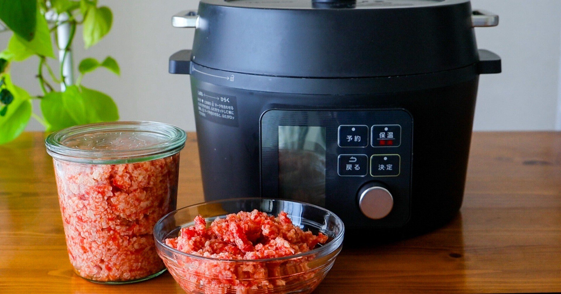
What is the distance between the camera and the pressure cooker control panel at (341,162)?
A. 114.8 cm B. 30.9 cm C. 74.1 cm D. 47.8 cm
C
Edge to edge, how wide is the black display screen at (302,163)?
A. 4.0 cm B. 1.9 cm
A
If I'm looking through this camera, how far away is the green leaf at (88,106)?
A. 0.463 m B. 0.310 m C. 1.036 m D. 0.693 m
C
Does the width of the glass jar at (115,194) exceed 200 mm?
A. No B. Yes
A
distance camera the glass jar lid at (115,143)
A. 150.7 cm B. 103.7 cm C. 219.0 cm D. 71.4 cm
D
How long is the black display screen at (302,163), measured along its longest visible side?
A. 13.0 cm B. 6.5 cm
B
